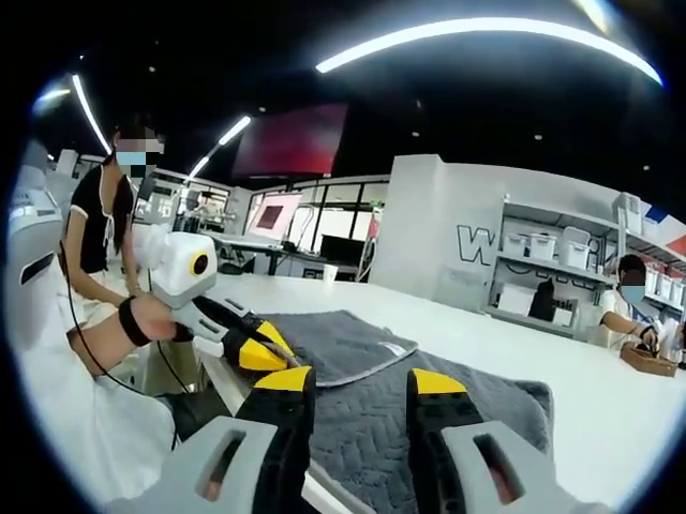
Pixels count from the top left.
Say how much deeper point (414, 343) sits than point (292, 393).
Close to 0.353m.
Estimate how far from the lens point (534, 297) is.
Depth: 1.858m.
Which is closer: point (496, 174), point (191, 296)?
The closer one is point (191, 296).
